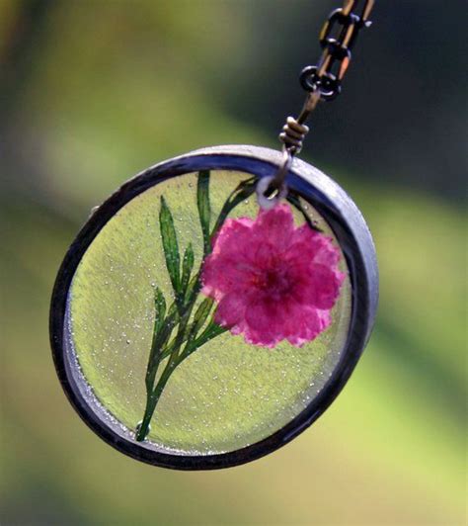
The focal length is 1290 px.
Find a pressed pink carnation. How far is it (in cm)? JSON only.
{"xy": [273, 279], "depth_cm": 12.2}
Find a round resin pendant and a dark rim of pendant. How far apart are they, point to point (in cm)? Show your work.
Round resin pendant: at (213, 309), depth ≈ 12.3 cm
Dark rim of pendant: at (344, 234), depth ≈ 11.6 cm
Difference across the image ≈ 1.4 cm
Depth difference = 12.3 - 11.6 = 0.7 cm
Distance = √(difference across the image² + depth difference²) = √(1.4² + 0.7²) = 1.6 cm
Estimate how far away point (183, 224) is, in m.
0.12
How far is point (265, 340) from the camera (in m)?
0.12
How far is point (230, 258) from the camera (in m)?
0.12
